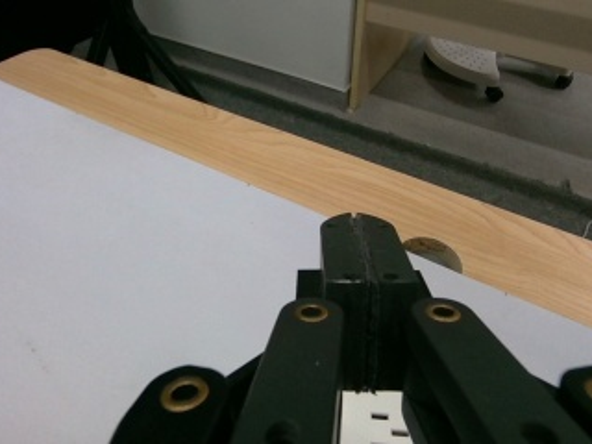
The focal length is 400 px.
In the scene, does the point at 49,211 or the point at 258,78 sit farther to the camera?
the point at 258,78

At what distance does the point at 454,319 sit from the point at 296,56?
1.515m

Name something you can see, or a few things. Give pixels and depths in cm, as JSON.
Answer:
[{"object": "power strip", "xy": [370, 415], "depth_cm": 18.1}]

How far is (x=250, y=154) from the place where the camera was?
0.380 meters

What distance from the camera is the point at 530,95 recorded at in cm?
158.7

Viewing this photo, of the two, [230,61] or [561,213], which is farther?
[230,61]

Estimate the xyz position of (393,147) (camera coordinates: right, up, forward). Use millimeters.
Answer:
(337, 259, 1372)

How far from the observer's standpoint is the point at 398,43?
1.653 metres

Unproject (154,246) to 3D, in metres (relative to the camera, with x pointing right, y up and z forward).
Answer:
(-0.096, -0.017, 0.281)

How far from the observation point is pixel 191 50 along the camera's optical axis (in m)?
1.688

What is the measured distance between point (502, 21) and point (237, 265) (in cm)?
116.9

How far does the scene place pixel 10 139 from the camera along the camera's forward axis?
0.367 meters

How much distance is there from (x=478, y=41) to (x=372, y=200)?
1.063 metres

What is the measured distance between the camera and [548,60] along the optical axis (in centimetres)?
107.4

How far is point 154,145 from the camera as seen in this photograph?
1.176ft

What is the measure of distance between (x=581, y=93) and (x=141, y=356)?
6.442ft

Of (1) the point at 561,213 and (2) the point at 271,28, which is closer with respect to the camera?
(1) the point at 561,213

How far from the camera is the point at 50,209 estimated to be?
0.308 metres
